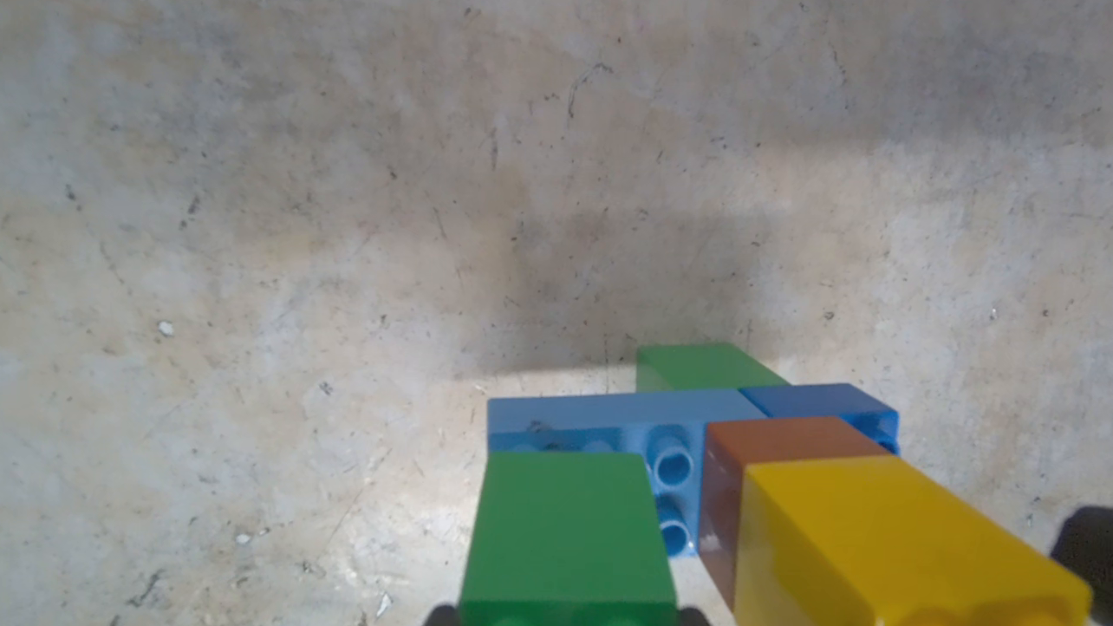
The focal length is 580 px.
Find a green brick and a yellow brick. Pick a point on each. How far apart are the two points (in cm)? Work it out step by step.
Green brick: at (567, 590), depth ≈ 7.6 cm
Yellow brick: at (896, 607), depth ≈ 7.0 cm
Offset in the image plane ≈ 3.9 cm
Depth offset = 7.6 - 7.0 = 0.6 cm
Distance = √(offset in the image plane² + depth offset²) = √(3.9² + 0.6²) = 3.9 cm
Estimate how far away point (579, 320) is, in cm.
17.8
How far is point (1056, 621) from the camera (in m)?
0.072
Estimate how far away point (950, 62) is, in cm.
17.8
